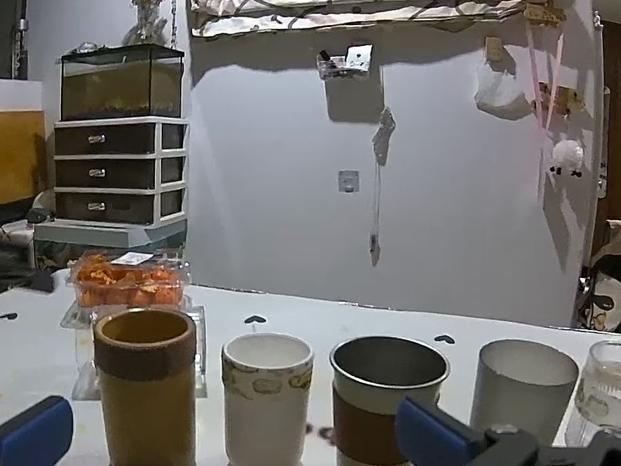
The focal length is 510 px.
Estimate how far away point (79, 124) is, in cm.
128.1
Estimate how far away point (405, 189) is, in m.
1.25
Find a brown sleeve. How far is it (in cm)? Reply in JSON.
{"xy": [366, 433], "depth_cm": 31.7}
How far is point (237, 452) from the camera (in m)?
0.36
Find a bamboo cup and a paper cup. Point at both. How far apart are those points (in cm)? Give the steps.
Bamboo cup: pixel (147, 402), depth ≈ 32.7 cm
Paper cup: pixel (266, 408), depth ≈ 33.5 cm
Gap in the image plane ≈ 8.0 cm
Depth gap = 33.5 − 32.7 = 0.8 cm
Straight-line distance = √(gap in the image plane² + depth gap²) = √(8.0² + 0.8²) = 8.0 cm
